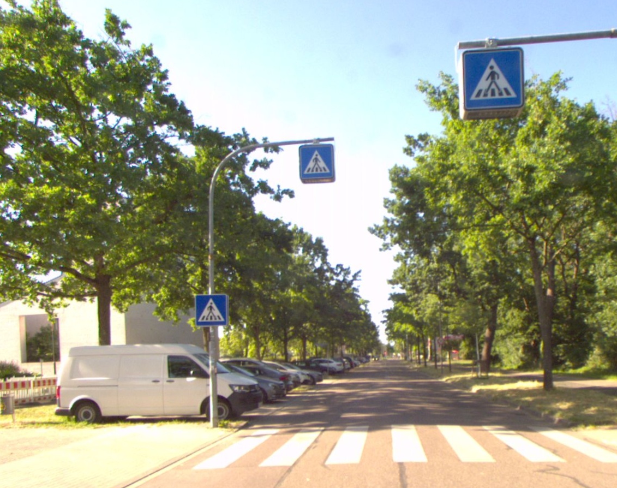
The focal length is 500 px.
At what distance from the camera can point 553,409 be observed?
40.9 feet

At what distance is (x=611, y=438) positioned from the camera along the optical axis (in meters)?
8.76

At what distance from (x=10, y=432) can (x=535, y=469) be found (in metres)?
12.3

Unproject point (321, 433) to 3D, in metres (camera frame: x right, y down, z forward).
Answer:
(0.29, 4.16, 10.52)

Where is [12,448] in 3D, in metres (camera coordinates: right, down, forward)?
(-6.02, 4.19, 10.29)

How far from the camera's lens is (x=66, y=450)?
982 cm

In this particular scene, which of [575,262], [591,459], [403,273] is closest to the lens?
[591,459]

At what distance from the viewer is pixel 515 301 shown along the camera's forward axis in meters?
38.2

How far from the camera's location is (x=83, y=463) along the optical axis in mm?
8605

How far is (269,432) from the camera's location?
36.9 feet

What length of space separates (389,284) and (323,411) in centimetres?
2150

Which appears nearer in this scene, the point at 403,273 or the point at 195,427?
the point at 195,427

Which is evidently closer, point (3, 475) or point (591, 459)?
point (591, 459)

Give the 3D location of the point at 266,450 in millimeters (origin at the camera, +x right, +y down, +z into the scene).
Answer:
(-785, 3833, 8940)

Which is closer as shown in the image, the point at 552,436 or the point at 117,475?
the point at 117,475

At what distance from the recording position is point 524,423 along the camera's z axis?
11320 mm

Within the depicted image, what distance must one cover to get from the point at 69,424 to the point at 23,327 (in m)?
40.2

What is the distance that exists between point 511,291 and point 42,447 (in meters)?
35.4

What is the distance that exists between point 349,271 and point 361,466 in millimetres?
57297

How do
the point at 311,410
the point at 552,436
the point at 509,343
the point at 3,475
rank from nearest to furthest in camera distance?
the point at 3,475 → the point at 552,436 → the point at 311,410 → the point at 509,343

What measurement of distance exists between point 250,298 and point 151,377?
49.6ft

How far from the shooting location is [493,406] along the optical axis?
15.4 m

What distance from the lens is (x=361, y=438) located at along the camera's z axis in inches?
377
